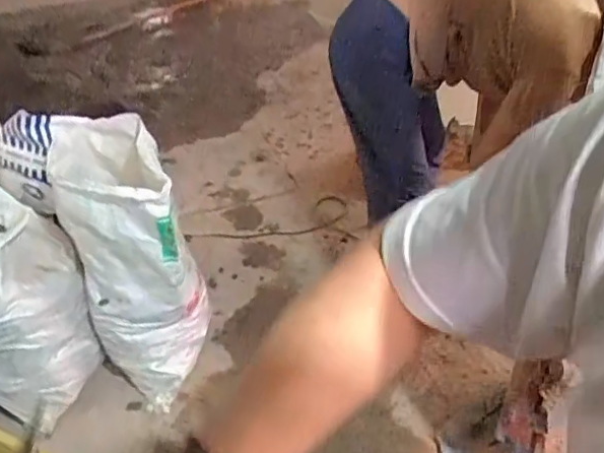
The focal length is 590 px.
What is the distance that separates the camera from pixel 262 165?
2482mm

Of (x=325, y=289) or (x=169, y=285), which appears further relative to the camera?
(x=169, y=285)

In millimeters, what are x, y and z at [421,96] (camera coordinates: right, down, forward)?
(299, -323, 1466)

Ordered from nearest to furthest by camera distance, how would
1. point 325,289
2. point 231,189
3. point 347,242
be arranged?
point 325,289 < point 347,242 < point 231,189

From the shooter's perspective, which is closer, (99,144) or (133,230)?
(133,230)

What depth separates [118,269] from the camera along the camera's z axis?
1.304 meters

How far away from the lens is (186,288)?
1.362 m

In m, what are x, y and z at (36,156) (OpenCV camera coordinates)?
(-0.623, -0.163, 1.361)

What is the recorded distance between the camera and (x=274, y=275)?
6.290ft

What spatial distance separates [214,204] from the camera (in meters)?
2.190

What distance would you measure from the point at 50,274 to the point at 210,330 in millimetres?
492

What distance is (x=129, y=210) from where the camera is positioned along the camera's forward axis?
3.922 ft

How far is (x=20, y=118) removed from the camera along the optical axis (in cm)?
132.0

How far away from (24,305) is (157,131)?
175.1cm

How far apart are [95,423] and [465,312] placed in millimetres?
1376

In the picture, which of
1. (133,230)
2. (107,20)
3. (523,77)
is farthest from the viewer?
(107,20)

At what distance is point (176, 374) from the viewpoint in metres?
1.519

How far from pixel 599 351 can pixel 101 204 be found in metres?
1.082

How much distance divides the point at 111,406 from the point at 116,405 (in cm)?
1.3

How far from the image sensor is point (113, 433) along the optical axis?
1486 mm

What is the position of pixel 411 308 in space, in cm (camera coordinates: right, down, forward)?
(7.0, 5.2, 37.6)

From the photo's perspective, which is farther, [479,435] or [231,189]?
[231,189]

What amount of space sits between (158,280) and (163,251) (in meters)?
0.096
